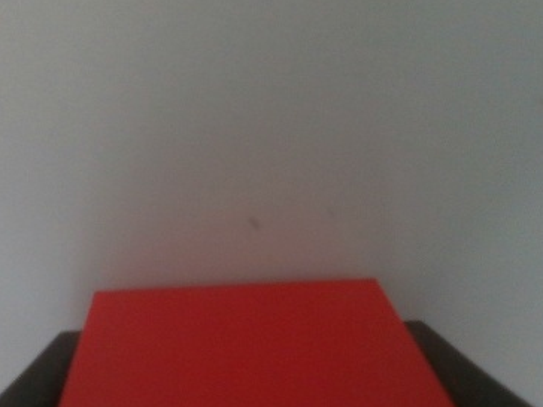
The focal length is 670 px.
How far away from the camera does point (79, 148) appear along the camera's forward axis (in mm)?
108

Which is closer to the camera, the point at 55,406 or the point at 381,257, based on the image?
the point at 55,406

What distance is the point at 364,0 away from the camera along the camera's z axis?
4.22 inches

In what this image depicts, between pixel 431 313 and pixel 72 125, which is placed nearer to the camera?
pixel 72 125

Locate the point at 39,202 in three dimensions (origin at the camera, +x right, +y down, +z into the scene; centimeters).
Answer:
(-3.8, 0.0, 11.0)

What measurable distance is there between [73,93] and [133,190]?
18 mm

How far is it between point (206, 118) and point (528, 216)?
0.060 meters

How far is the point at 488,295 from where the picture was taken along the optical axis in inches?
5.02

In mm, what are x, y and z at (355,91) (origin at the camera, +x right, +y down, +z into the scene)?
(14, -18, 112)

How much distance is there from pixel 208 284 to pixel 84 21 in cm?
4.8

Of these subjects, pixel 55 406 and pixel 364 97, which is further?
pixel 364 97

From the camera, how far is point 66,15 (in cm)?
10.2

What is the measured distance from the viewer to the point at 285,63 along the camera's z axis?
0.109 meters

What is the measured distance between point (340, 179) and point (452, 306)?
0.110 ft

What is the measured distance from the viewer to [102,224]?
0.370ft

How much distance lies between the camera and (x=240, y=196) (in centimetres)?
11.5

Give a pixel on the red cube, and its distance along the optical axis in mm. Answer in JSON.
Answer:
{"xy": [261, 382], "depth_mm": 94}

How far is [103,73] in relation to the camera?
0.345 ft
